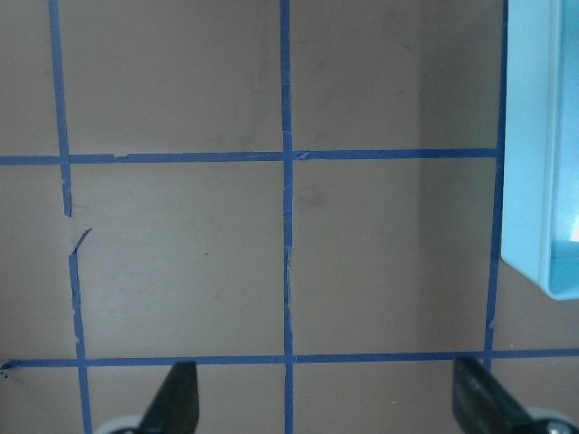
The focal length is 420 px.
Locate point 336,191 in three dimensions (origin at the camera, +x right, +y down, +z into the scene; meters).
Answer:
(0.051, -0.029, 0.472)

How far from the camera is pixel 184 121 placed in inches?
18.07

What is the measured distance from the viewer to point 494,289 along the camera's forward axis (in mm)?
492

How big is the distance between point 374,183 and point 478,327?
21.4cm

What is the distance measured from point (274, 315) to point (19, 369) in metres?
0.314

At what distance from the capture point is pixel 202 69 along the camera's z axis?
1.479ft

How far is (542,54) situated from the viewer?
15.01 inches

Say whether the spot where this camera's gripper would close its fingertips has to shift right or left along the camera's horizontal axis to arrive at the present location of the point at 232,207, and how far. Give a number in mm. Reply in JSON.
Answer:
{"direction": "left", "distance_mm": 78}

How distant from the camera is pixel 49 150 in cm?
46.3

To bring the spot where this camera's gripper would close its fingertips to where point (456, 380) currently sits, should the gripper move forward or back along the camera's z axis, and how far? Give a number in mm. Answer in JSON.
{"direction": "back", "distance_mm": 18}

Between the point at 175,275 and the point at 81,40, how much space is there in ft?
0.897

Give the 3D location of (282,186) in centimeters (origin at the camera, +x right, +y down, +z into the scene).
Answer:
(-1.0, -3.4, 47.1)

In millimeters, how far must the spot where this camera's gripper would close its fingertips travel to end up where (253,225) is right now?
326

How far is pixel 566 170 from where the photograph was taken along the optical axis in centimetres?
46.8

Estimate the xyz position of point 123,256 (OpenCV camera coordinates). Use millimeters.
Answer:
(-192, 45, 482)

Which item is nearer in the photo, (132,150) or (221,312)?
(132,150)

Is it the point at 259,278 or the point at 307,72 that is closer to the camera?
the point at 307,72

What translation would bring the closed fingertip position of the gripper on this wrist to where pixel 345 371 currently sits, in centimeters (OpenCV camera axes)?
(5.3, 12.8, 34.6)

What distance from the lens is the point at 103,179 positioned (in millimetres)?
468

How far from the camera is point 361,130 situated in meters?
0.462

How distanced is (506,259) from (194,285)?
354 mm

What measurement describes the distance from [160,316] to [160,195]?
14.2 centimetres

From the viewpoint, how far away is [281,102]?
45.7 cm

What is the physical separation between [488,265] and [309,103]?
0.277m

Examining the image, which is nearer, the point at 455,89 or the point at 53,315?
the point at 455,89
